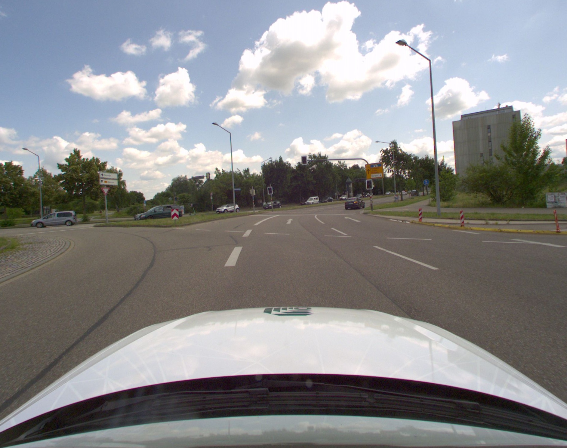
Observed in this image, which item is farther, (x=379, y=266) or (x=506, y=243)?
(x=506, y=243)

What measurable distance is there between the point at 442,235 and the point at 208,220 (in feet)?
60.4

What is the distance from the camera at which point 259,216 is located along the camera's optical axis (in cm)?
2827

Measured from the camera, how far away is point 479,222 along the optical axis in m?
13.7

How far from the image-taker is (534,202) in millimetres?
20155

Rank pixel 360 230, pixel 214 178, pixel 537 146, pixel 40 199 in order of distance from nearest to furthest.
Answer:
1. pixel 360 230
2. pixel 537 146
3. pixel 40 199
4. pixel 214 178

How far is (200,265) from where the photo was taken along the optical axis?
706cm

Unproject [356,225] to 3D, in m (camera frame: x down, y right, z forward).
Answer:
(0.02, 3.79, 15.27)

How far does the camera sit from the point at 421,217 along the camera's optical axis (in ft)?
49.7

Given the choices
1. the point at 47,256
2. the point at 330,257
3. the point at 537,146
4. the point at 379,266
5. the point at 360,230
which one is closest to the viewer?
the point at 379,266

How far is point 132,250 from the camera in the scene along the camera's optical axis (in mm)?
10275

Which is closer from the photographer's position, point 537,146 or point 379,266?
point 379,266

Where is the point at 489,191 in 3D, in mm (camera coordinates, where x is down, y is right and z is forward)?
(-2521, 15884, 22372)

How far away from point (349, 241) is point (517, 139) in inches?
760

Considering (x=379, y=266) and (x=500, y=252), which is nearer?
(x=379, y=266)

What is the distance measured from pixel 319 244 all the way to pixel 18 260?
8.99 m

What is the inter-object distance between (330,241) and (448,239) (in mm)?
3683

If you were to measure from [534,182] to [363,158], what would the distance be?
13.3 metres

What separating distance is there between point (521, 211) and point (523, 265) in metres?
14.2

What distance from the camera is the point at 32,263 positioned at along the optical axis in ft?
27.4

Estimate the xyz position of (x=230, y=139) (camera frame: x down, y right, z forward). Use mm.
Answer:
(-9797, -6195, 33378)

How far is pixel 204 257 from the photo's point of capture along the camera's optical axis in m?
8.16

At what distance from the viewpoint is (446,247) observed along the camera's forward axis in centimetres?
798
